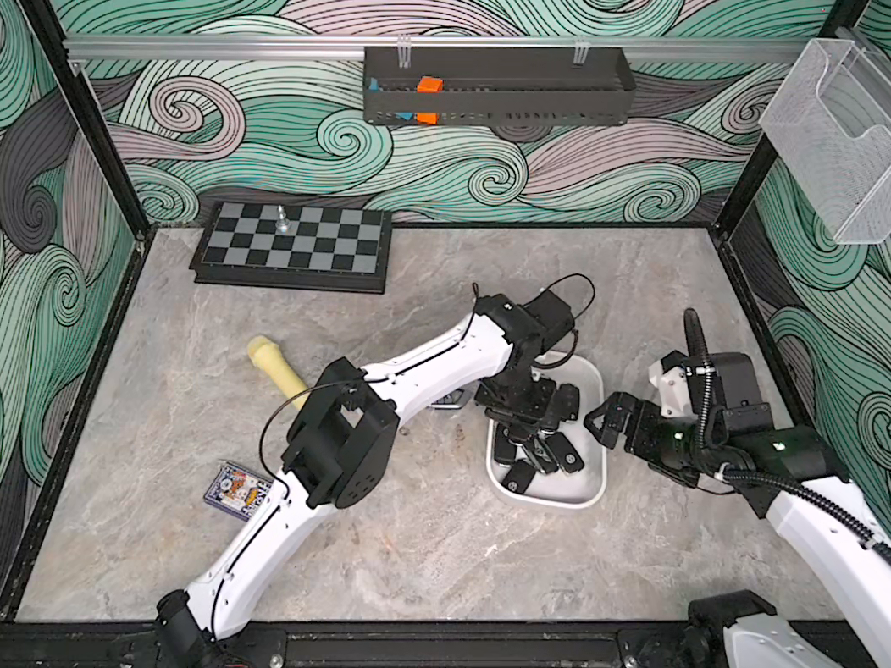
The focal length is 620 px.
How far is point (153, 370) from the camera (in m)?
1.024
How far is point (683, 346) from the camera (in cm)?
106.2
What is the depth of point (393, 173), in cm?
118.4
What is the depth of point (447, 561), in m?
0.831
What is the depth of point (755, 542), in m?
0.844
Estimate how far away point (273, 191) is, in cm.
123.2
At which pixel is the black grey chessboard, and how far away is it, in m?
(245, 243), 1.155 m
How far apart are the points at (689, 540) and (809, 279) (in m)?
0.496
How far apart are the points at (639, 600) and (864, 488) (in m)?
0.405
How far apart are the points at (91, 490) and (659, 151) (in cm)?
111.6
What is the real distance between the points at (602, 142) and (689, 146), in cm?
16.7
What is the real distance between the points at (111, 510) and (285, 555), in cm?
37.9
